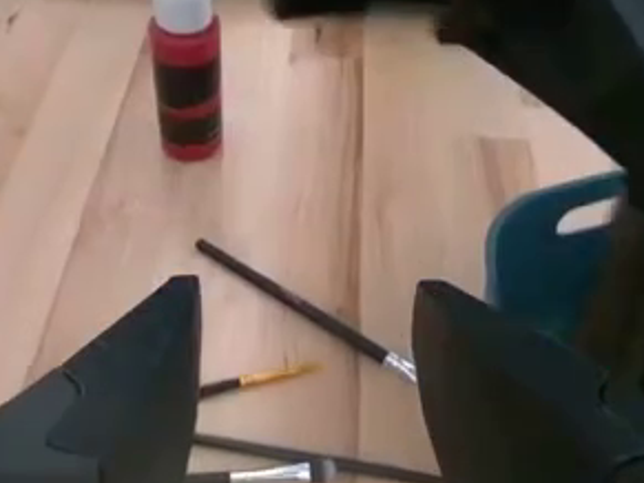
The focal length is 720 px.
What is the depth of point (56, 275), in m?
0.336
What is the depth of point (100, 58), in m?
0.441
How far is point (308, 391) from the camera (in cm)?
30.0
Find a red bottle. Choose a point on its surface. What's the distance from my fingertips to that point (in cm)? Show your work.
Where the fingertips would meet: pixel (320, 358), depth ≈ 10.9 cm
Red bottle: pixel (184, 40), depth ≈ 32.7 cm
Ahead = object depth - fingertip depth = 32.7 - 10.9 = 21.8 cm
Right of the fingertips ≈ -4.1 cm
Down from the fingertips ≈ -10.7 cm
Distance = √(ahead² + right² + down²) = √(21.8² + (-4.1)² + (-10.7)²) = 24.6 cm
